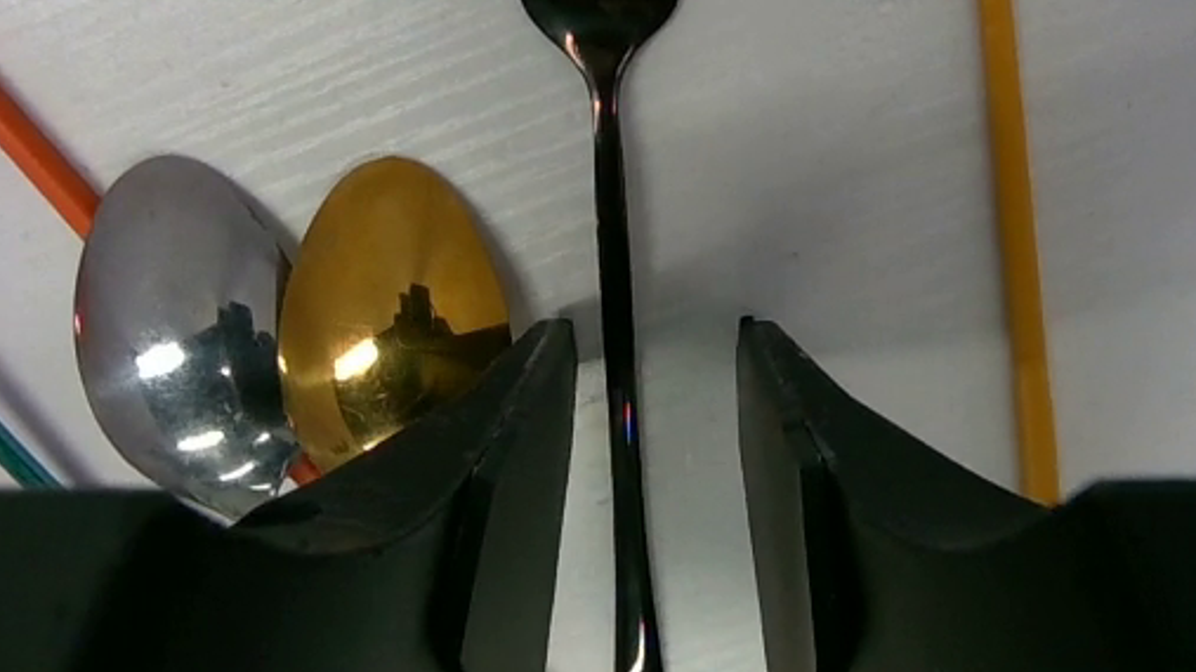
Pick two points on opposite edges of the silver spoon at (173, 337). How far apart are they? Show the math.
Actual size ≈ 2.9 cm
Edge pixels: (76, 341), (277, 334)
Apparent size = √((277 - 76)² + (341 - 334)²) = 201 px
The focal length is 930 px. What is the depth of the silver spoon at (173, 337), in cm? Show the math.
Distance = focal length × actual size / apparent size = 930 × 2.9 / 201 = 13.4 cm
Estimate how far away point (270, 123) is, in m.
0.139
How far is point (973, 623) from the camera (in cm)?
4.2
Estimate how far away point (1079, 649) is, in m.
0.031
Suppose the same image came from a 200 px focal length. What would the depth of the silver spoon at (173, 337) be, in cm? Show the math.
Distance = focal length × actual size / apparent size = 200 × 2.9 / 201 = 2.9 cm
